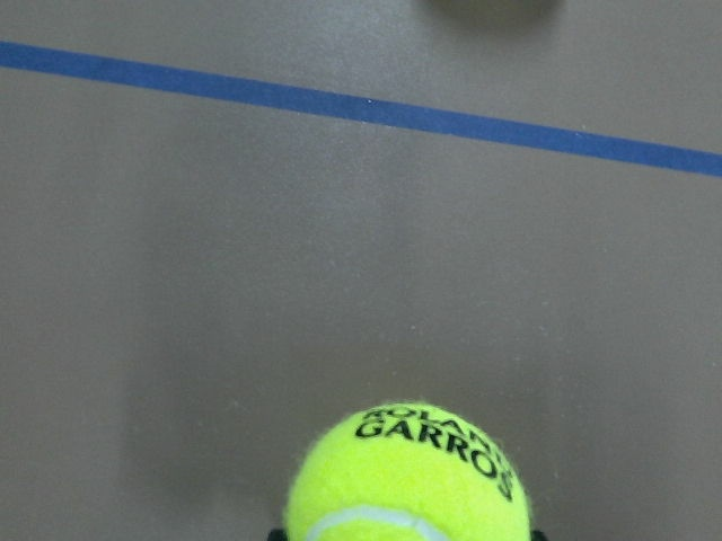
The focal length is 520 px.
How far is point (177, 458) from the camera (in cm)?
17.6
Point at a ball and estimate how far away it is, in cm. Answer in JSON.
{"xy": [404, 470], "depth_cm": 12.3}
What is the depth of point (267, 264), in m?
0.191
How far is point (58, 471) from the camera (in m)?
0.172
